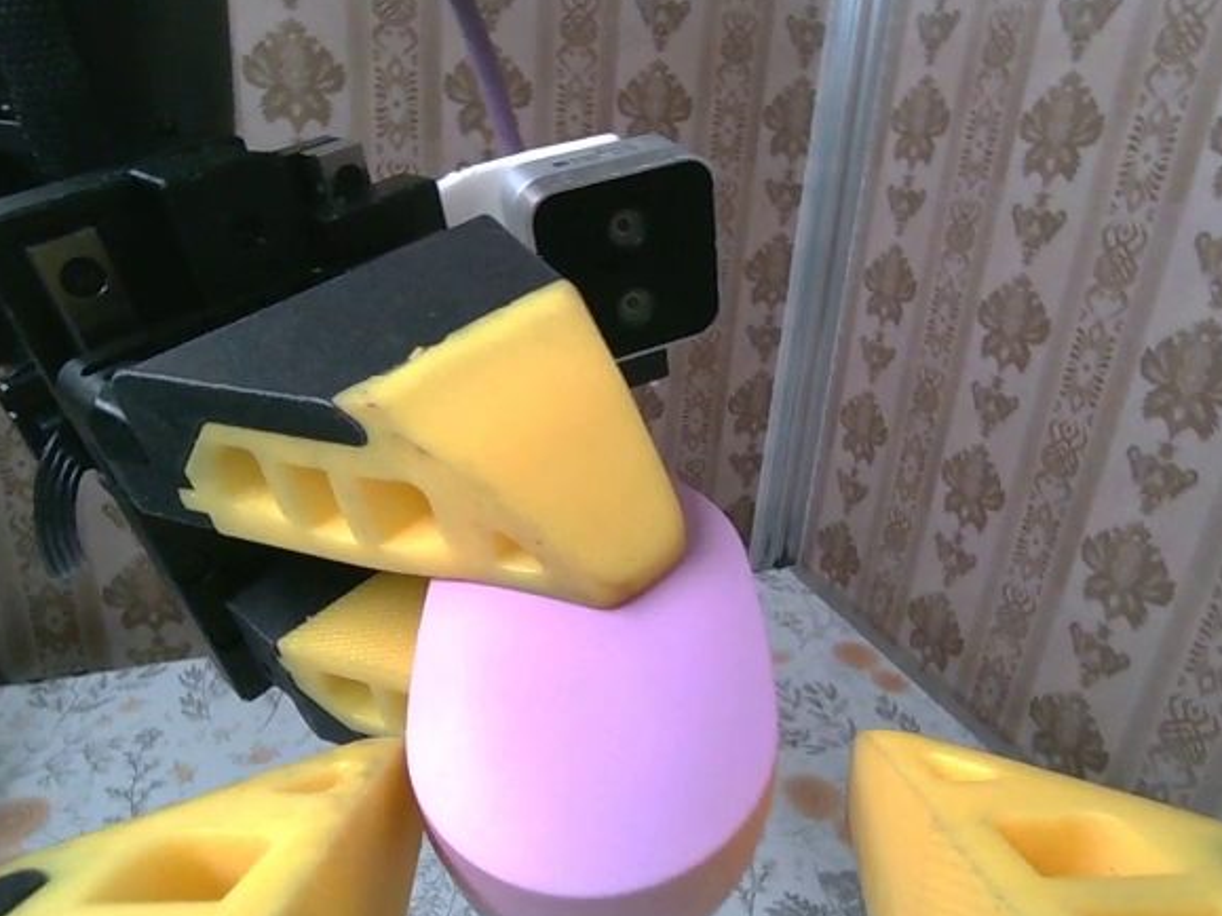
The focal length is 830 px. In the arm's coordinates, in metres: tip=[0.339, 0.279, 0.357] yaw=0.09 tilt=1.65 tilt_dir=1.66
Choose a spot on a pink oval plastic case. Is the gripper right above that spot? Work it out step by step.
Pink oval plastic case: at (594, 746)
Where the gripper would land: (637, 773)
Error right in the image ≈ -0.005 m
Error up in the image ≈ -0.009 m, ignoring height (the point only appears above the landing spot because of the viewpoint)
Image right, in the arm's axes = (cos(yaw), sin(yaw)) = (cos(0.09), sin(0.09)) = (0.996, 0.090)
Image up, in the arm's axes = (-sin(yaw), cos(yaw)) = (-0.090, 0.996)
Move = error right × image right + error up × image up = -0.005 × (0.996, 0.090) + (-0.009) × (-0.090, 0.996) = (-0.004, -0.009) m
Target = tip + move = (0.339, 0.279) + (-0.004, -0.009) = (0.335, 0.270) m
Distance to move = √((-0.004)² + (-0.009)²) = 0.010 m
Lined up (within 0.02 m)? 0.010 < 0.02, so yes
